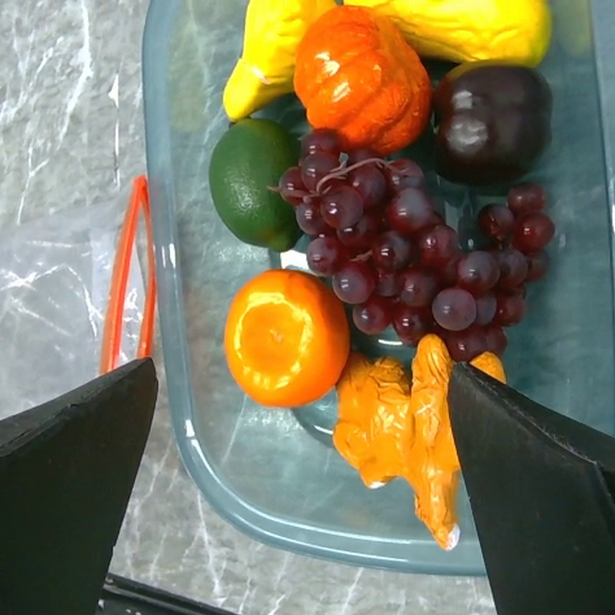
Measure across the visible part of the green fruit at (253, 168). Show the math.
True size ≈ 7.5 cm
Endpoints: (252, 119), (256, 244)
Size in pixels = √((256 - 252)² + (244 - 119)²) = 125 px
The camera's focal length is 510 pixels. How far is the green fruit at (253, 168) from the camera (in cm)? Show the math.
Depth = focal length · true size / size in pixels = 510 · 7.5 / 125 = 30.6 cm
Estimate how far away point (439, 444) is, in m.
0.24
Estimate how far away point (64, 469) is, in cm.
9.7
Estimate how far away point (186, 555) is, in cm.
40.9
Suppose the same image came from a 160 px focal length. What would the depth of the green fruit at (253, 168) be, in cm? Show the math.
Depth = focal length · true size / size in pixels = 160 · 7.5 / 125 = 9.6 cm
